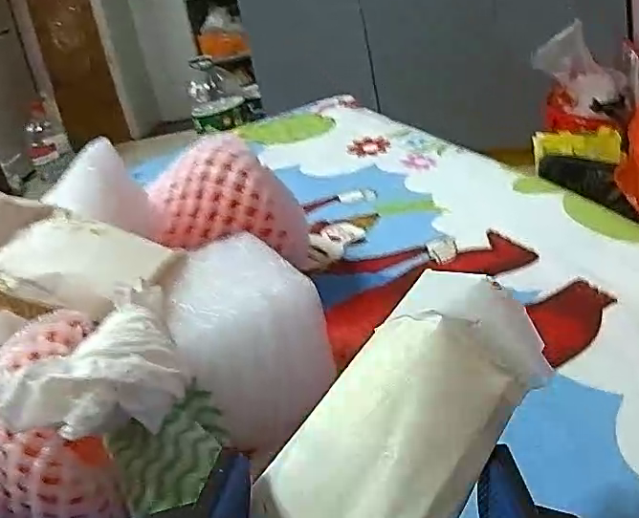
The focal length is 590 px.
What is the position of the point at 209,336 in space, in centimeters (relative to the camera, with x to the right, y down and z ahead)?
(-3.6, 2.5, 18.7)

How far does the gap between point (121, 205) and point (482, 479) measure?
0.667 ft

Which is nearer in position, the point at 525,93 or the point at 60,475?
the point at 60,475

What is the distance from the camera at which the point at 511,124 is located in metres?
1.781

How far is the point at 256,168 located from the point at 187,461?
163 mm

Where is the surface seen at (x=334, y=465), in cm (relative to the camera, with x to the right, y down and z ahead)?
(0.2, 3.9, 10.6)

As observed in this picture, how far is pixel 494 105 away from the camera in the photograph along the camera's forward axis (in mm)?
1763

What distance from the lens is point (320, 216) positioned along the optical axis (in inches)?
15.04

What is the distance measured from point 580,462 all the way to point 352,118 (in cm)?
43.5

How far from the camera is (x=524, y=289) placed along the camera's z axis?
0.267 m

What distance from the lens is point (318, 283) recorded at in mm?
312

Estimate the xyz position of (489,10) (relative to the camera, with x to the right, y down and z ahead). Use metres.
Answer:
(0.492, -0.759, 1.607)

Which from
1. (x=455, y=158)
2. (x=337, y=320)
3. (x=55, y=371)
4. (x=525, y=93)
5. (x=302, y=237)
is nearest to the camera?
(x=55, y=371)

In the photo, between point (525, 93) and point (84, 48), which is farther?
point (84, 48)

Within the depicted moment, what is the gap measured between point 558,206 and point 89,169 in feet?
0.843

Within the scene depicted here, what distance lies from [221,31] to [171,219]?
2417mm

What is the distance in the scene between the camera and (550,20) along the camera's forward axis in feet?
5.140

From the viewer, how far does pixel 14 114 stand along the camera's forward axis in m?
3.146

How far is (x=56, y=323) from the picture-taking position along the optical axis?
0.625 ft

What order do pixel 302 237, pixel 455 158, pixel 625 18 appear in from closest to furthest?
pixel 302 237
pixel 455 158
pixel 625 18

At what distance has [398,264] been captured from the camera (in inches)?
12.27

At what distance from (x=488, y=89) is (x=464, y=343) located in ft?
5.886

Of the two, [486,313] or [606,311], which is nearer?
[486,313]
